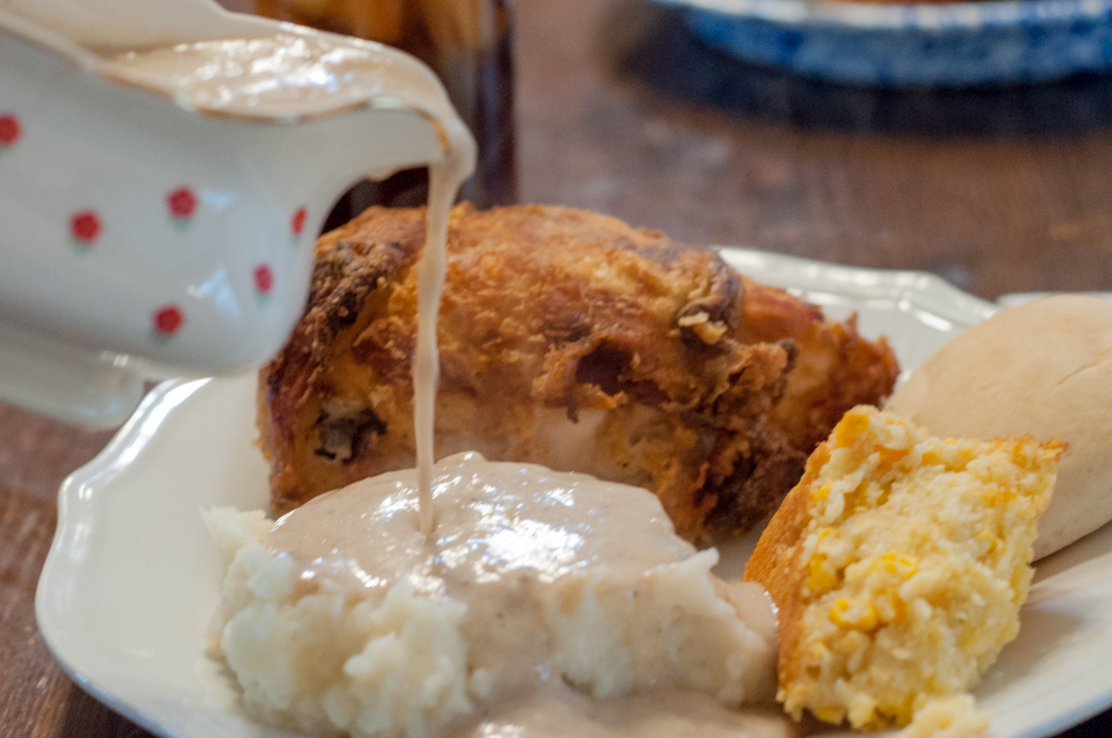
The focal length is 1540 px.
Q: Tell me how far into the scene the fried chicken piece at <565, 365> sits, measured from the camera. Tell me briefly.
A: Depth: 338 millimeters.
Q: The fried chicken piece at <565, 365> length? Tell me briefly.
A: 135 millimeters, roughly.
